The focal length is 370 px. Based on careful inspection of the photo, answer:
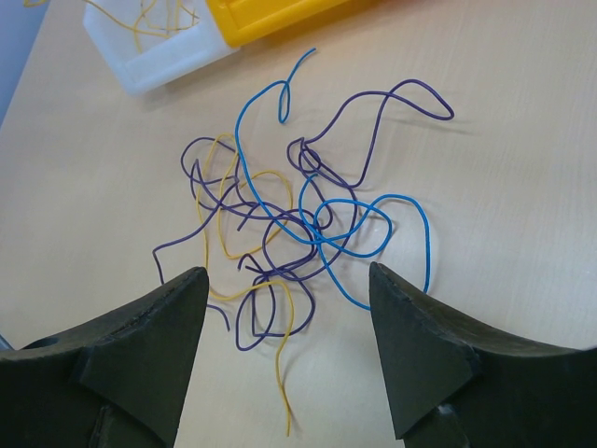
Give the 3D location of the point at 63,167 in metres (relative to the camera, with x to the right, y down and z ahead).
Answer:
(-0.280, -0.070, 0.433)

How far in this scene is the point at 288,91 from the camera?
0.915ft

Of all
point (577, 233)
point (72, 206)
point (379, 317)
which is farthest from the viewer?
point (72, 206)

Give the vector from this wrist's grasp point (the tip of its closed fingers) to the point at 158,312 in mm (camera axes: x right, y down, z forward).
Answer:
(-33, 4, -51)

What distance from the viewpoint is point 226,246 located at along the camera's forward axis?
27.8 centimetres

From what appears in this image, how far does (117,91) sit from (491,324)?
1.407 feet

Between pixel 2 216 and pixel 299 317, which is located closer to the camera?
pixel 299 317

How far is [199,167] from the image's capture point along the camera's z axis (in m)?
0.31

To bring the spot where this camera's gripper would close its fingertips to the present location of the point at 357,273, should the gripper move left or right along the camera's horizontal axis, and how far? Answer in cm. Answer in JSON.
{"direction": "right", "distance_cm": 4.0}

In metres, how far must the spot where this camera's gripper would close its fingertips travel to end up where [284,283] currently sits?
0.10

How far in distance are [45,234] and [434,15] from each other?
44.5 cm

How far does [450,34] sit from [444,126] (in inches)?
2.48

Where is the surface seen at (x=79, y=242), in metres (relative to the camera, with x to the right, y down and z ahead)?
(-0.228, 0.016, 0.378)

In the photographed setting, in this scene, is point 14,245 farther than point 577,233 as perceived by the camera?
Yes

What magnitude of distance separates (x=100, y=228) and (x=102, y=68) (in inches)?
8.35

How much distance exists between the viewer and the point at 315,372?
22.0cm

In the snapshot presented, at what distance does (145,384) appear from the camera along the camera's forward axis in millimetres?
90

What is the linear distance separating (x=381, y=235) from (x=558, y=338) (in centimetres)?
9.8

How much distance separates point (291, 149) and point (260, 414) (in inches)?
7.07

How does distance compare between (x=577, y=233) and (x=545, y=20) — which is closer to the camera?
(x=577, y=233)

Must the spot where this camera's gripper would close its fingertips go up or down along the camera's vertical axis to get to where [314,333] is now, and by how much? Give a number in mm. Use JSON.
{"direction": "down", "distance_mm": 46}

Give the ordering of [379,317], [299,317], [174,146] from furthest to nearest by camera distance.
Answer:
[174,146]
[299,317]
[379,317]

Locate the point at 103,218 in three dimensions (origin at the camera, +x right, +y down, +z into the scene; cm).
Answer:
(-19.8, -0.8, 36.7)

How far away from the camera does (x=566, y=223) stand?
0.17 m

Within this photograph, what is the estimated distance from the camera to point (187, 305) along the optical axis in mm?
123

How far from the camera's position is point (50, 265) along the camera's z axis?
0.40 meters

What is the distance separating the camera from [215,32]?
278 mm
